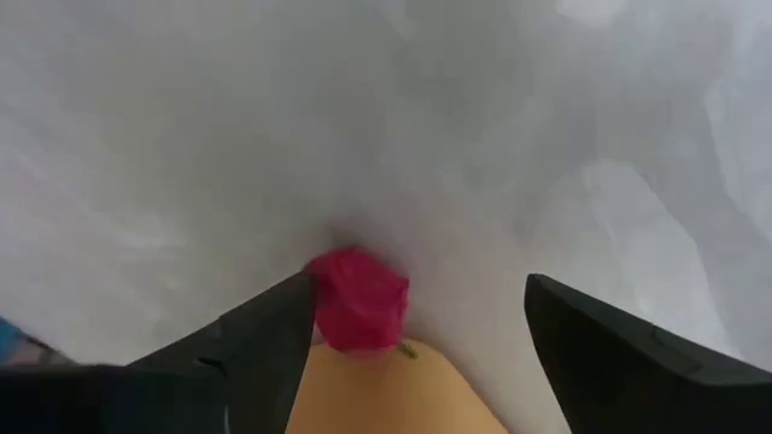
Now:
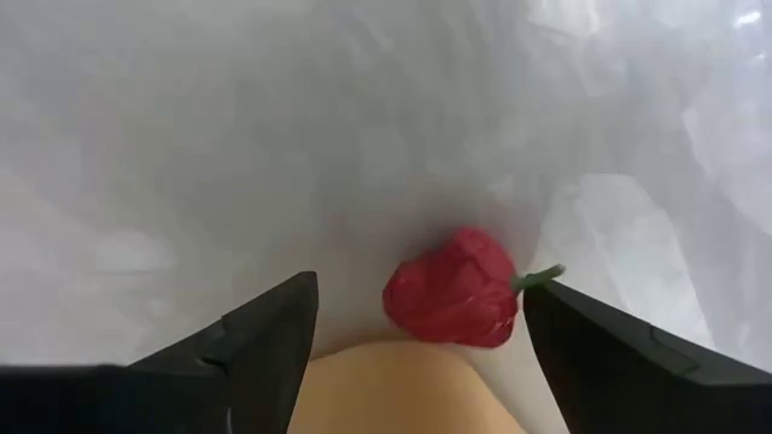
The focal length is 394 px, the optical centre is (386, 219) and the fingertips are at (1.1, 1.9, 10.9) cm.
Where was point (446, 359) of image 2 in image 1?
[432, 358]
